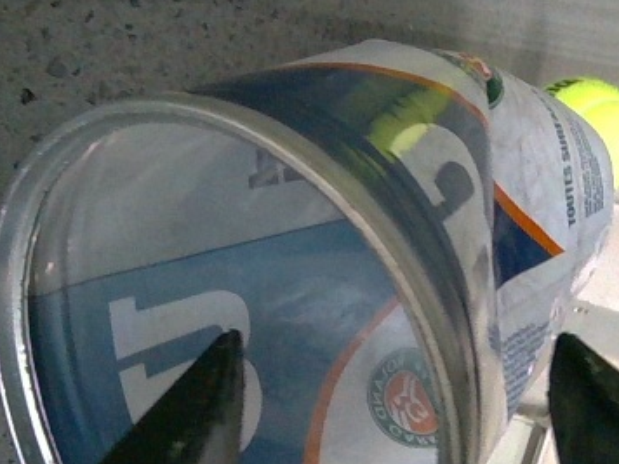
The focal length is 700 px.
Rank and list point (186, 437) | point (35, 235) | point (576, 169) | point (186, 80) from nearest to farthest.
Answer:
1. point (186, 437)
2. point (35, 235)
3. point (186, 80)
4. point (576, 169)

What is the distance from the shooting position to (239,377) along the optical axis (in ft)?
0.32

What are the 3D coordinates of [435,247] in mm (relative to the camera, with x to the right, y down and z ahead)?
(16, 2, 87)

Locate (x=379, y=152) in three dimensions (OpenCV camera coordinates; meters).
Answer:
(0.009, -0.011, 0.092)

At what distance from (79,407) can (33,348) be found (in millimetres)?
13

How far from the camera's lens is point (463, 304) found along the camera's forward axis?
0.09 m

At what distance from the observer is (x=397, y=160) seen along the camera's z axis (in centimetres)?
9.4

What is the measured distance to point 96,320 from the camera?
114 mm

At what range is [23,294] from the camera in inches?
4.19

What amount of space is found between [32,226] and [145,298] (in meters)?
0.02

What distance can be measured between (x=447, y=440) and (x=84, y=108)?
0.07 metres

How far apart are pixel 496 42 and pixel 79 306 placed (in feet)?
0.83

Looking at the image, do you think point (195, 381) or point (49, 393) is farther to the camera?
point (49, 393)

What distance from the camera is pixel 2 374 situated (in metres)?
0.11

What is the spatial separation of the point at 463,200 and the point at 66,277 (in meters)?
0.06

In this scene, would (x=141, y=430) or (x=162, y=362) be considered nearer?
(x=141, y=430)

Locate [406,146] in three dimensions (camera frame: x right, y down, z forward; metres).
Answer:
(0.014, -0.012, 0.099)

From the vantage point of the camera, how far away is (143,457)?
7.4 centimetres

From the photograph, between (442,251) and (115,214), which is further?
(115,214)

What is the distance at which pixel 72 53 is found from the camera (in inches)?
4.07

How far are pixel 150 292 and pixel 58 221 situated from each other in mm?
20

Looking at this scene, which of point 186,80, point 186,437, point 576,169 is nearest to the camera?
point 186,437

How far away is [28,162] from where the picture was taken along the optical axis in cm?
10.0
